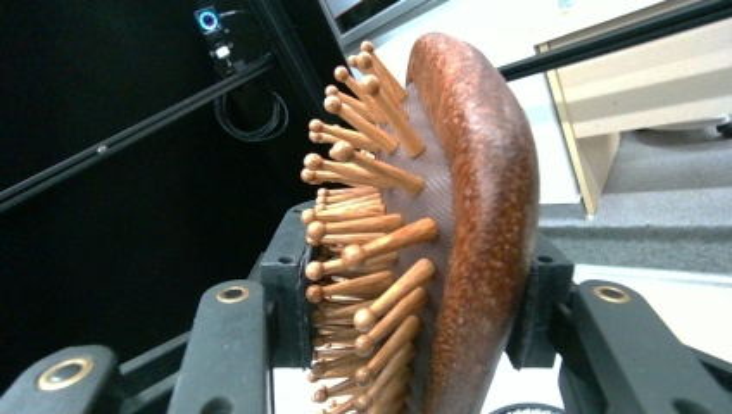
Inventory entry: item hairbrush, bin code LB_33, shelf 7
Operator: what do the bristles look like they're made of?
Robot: Wood
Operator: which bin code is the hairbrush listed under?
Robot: The hairbrush is listed under bin code LB_33.
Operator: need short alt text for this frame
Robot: Hairbrush held in a robot gripper
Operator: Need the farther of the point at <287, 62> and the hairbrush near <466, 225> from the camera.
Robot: point at <287, 62>
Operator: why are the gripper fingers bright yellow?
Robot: They're not, they're dark grey.
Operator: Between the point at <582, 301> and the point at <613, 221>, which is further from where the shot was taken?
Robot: point at <613, 221>
